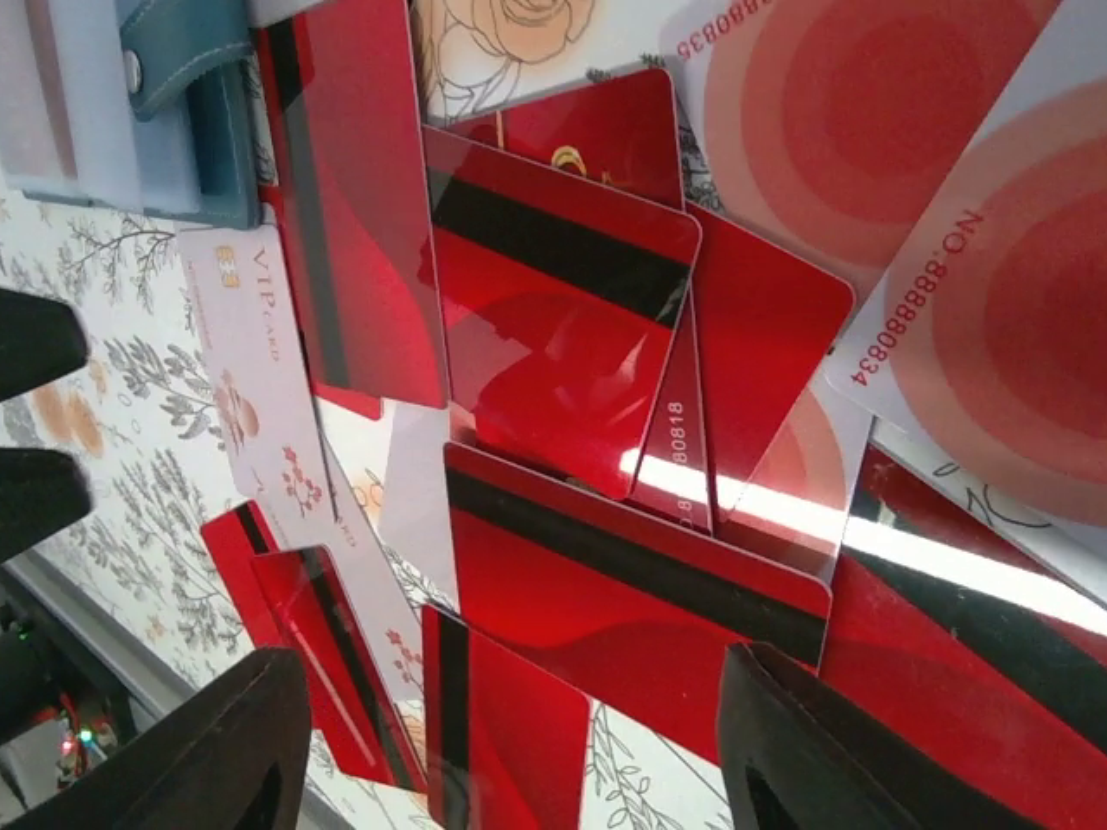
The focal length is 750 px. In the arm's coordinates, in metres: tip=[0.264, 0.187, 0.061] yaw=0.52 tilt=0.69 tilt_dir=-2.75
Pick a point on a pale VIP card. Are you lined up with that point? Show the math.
Pale VIP card: pixel (1035, 346)
Going straight down, the gripper lands at: (710, 531)
Gap right in the image ≈ 0.041 m
Gap up in the image ≈ 0.040 m
Image right, in the arm's axes = (cos(yaw), sin(yaw)) = (cos(0.52), sin(0.52)) = (0.868, 0.497)
Image up, in the arm's axes = (-sin(yaw), cos(yaw)) = (-0.497, 0.868)
Move = gap right × image right + gap up × image up = 0.041 × (0.868, 0.497) + 0.040 × (-0.497, 0.868) = (0.016, 0.055) m
Goal = tip + move = (0.264, 0.187) + (0.016, 0.055) = (0.280, 0.242) m
Length of the move = √(0.016² + 0.055²) = 0.057 m
Lined up (within 0.02 m)? 0.057 ≥ 0.02, so no
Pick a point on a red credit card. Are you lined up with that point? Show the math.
Red credit card: pixel (338, 76)
Going straight down, the gripper lands at: (710, 531)
Gap right in the image ≈ -0.090 m
Gap up in the image ≈ 0.079 m
Image right, in the arm's axes = (cos(yaw), sin(yaw)) = (cos(0.52), sin(0.52)) = (0.868, 0.497)
Image up, in the arm's axes = (-sin(yaw), cos(yaw)) = (-0.497, 0.868)
Move = gap right × image right + gap up × image up = -0.090 × (0.868, 0.497) + 0.079 × (-0.497, 0.868) = (-0.117, 0.024) m
Goal = tip + move = (0.264, 0.187) + (-0.117, 0.024) = (0.147, 0.211) m
Length of the move = √((-0.117)² + 0.024²) = 0.119 m
Lined up (within 0.02 m)? 0.119 ≥ 0.02, so no
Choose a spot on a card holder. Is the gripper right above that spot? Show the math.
Card holder: pixel (108, 73)
Going straight down, the gripper lands at: (710, 531)
Gap right in the image ≈ -0.161 m
Gap up in the image ≈ 0.084 m
Image right, in the arm's axes = (cos(yaw), sin(yaw)) = (cos(0.52), sin(0.52)) = (0.868, 0.497)
Image up, in the arm's axes = (-sin(yaw), cos(yaw)) = (-0.497, 0.868)
Move = gap right × image right + gap up × image up = -0.161 × (0.868, 0.497) + 0.084 × (-0.497, 0.868) = (-0.181, -0.007) m
Goal = tip + move = (0.264, 0.187) + (-0.181, -0.007) = (0.083, 0.180) m
Length of the move = √((-0.181)² + (-0.007)²) = 0.181 m
Lined up (within 0.02 m)? 0.181 ≥ 0.02, so no
